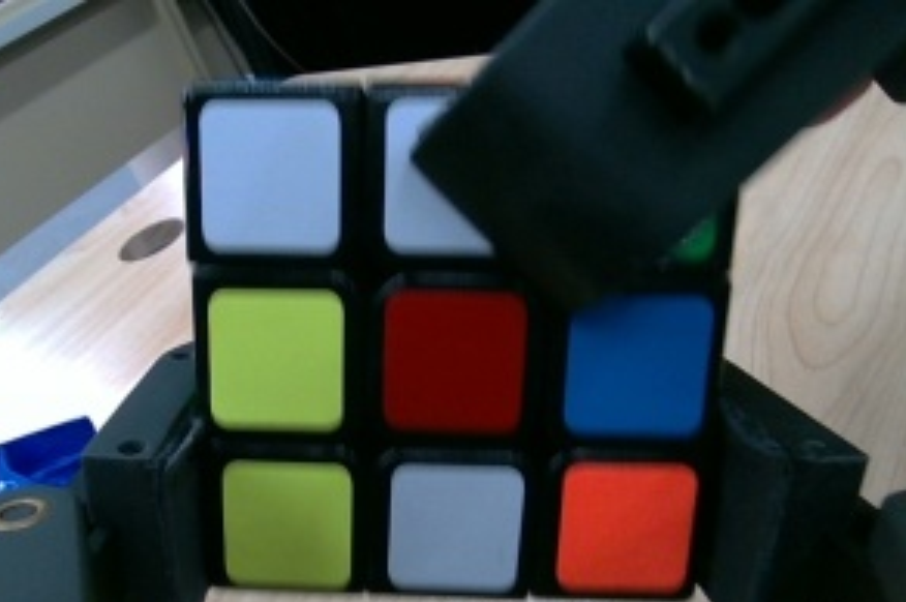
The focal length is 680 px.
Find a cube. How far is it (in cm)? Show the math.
Location: (454, 380)
Opposite edges: (383, 361), (525, 361)
Size in the image = 525 - 383 = 142 px
Actual size ≈ 1.6 cm
Depth = focal length · actual size / size in the image = 680 · 1.6 / 142 = 7.7 cm
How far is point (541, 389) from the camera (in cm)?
7.5
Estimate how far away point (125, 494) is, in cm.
7.2
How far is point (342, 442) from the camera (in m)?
0.079
